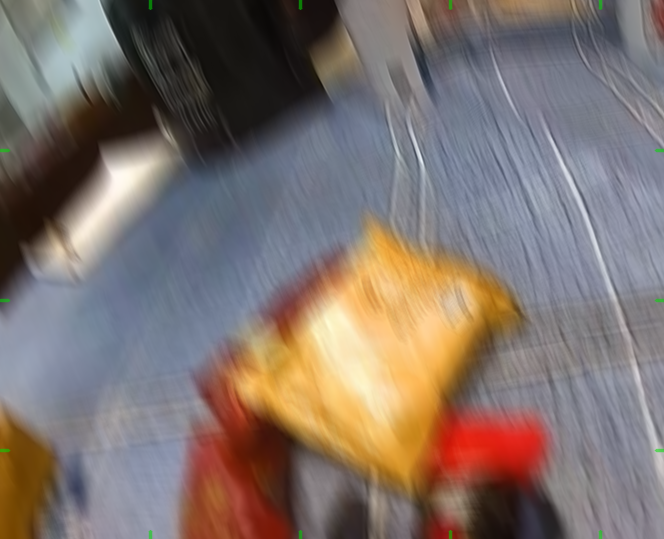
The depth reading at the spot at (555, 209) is 18.4 cm.
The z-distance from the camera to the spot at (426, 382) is 13.0 cm.
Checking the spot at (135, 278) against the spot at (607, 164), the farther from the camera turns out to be the spot at (135, 278).
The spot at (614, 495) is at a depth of 9.8 cm.
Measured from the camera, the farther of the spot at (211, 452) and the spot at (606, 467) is the spot at (211, 452).
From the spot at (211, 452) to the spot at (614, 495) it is 11.5 cm.
